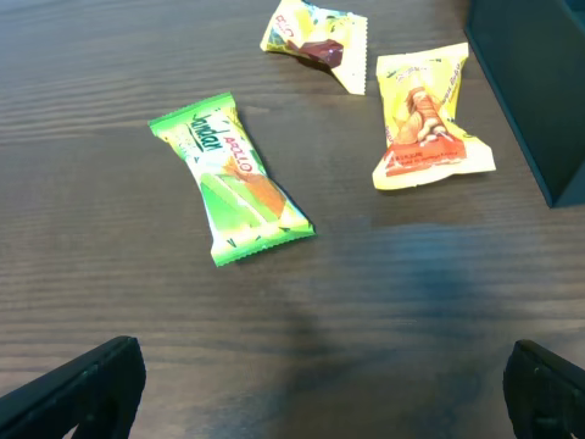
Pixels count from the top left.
[INFO] the green packet seen at [257, 220] separation from fingertips (millimeters): 126
[INFO] TCP vertical move in camera frame for the crinkly yellow snack packet seen at [313, 32]: up
[INFO] lateral correction for the crinkly yellow snack packet seen at [313, 32] (millimeters): left: 5
[INFO] gripper advance to level with the crinkly yellow snack packet seen at [313, 32] (millimeters): 252
